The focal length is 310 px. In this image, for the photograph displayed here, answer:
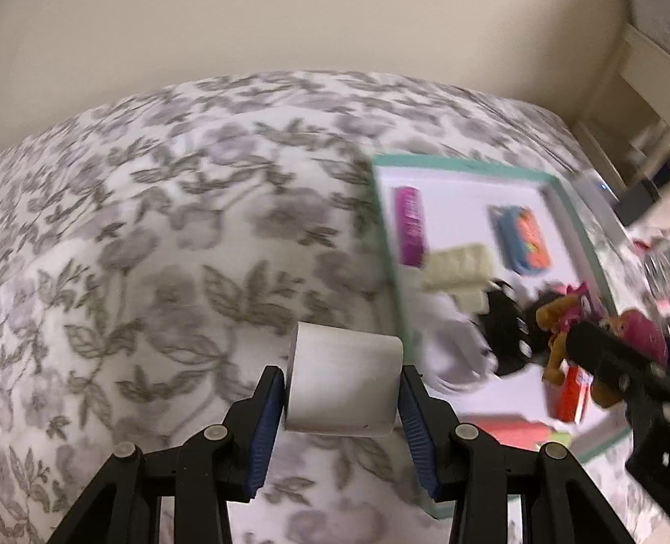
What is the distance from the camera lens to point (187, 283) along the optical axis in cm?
23.3

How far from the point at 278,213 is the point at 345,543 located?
26.6cm

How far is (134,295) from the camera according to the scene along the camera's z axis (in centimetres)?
22.5

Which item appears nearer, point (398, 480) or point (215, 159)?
point (398, 480)

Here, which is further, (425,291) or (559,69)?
(559,69)

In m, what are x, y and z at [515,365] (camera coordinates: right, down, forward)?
(0.128, 0.064, 0.187)

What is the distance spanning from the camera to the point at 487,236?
0.884ft

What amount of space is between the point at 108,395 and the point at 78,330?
0.07m

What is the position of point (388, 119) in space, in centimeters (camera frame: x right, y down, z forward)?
(6.5, -18.7, 34.7)

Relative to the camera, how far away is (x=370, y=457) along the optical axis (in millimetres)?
181

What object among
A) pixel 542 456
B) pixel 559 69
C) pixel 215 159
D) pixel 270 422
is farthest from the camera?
pixel 559 69

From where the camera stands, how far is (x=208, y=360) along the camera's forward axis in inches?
8.09

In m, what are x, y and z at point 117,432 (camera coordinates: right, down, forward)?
(-0.167, 0.118, 0.171)

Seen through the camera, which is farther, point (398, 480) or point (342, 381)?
point (398, 480)

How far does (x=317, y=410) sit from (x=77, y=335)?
0.795 ft

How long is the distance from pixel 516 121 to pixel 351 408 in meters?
0.49

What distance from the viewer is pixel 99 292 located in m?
0.22

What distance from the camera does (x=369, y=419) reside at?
0.10 metres

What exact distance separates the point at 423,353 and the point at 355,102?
31.7cm

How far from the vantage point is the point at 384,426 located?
0.349ft

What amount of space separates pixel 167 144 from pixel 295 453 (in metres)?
0.35

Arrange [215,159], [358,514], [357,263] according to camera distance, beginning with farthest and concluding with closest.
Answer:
[215,159], [357,263], [358,514]

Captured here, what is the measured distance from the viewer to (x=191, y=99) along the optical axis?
1.190 feet
